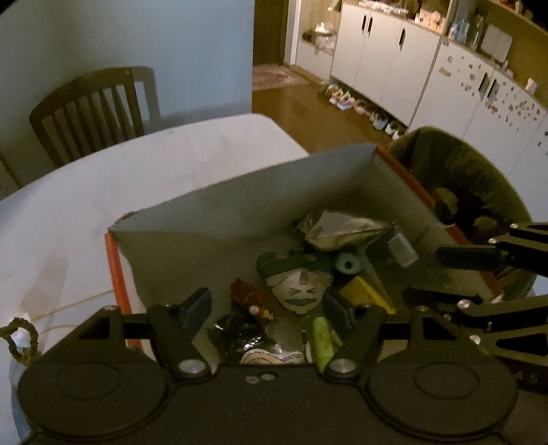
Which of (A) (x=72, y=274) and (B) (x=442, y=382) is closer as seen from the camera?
(B) (x=442, y=382)

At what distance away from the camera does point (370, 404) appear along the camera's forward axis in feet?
0.15

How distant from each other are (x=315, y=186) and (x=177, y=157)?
232mm

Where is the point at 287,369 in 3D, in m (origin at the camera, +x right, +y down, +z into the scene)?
(0.005, 0.035, 0.060)

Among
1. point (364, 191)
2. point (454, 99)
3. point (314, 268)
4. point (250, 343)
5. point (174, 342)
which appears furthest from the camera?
point (454, 99)

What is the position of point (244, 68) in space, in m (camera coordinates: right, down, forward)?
(-0.116, -0.752, 0.988)

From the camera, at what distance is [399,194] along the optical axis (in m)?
0.24

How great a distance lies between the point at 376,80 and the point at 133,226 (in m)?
2.06

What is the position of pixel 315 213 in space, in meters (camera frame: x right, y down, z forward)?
(0.053, -0.023, 0.288)

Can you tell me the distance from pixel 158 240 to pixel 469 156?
2.014 ft

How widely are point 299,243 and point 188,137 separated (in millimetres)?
272

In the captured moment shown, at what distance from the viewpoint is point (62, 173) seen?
1.123 feet

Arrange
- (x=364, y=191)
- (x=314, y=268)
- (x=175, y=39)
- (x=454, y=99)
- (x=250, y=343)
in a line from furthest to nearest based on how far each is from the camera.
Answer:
(x=454, y=99)
(x=175, y=39)
(x=364, y=191)
(x=314, y=268)
(x=250, y=343)

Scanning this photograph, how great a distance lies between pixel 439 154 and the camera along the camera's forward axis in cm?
47.3

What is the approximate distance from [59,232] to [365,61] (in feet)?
7.09

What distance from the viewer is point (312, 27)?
194.8cm

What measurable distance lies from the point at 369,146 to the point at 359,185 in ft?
0.19

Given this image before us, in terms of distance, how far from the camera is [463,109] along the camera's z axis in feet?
3.53

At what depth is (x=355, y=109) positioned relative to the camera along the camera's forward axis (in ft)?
6.16

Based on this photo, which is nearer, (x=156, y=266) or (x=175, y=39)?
(x=156, y=266)

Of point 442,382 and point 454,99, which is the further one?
point 454,99

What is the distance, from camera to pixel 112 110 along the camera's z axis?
0.77m

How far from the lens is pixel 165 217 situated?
7.39 inches
